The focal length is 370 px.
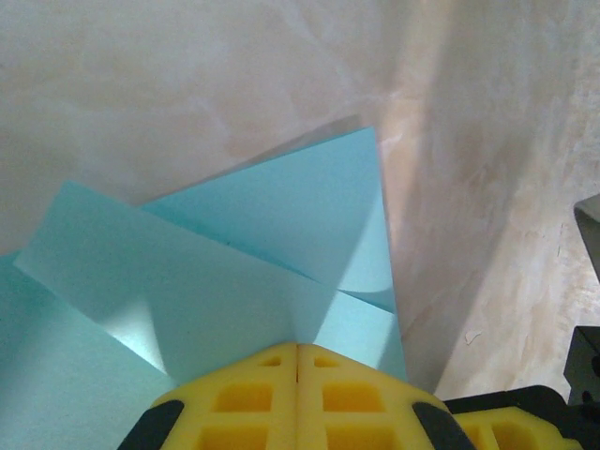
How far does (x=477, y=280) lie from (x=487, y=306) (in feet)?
0.063

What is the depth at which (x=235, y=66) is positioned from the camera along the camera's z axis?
7.6 centimetres

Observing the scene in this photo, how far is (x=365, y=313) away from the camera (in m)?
0.110

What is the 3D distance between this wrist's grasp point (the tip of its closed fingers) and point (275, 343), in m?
0.009

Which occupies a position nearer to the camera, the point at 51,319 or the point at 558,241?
the point at 51,319

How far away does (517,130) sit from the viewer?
168 millimetres

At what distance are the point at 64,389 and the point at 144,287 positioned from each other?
0.021 m

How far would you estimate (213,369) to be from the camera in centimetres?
7.9

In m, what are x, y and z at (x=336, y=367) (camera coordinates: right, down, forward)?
(0.009, 0.030, 0.078)

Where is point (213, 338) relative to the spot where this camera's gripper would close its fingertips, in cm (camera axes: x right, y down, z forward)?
(-1.8, -1.1, -1.6)

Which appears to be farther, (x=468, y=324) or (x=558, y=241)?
(x=558, y=241)

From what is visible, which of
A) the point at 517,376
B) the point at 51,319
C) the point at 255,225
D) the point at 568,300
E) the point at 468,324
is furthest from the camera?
the point at 568,300

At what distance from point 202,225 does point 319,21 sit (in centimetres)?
5.6

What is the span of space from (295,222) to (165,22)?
4.9 centimetres

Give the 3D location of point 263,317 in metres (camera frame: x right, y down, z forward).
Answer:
(-0.007, 0.021, 0.086)

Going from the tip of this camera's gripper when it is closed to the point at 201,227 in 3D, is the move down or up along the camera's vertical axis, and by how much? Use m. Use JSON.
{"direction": "up", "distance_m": 0.034}

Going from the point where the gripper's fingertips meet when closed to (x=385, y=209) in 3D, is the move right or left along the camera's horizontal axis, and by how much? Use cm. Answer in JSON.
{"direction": "right", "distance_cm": 2.7}

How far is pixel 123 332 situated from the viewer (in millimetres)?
66

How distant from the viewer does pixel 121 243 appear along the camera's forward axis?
0.064 meters

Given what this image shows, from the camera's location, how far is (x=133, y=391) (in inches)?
2.75

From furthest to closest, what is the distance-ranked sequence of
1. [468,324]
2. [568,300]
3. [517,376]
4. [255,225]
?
[568,300], [517,376], [468,324], [255,225]

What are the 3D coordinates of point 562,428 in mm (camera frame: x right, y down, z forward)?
(75, 56, 102)

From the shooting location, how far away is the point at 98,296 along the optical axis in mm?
63

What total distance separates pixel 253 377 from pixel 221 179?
41mm

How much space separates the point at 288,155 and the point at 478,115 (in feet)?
0.316

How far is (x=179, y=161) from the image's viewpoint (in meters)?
0.071
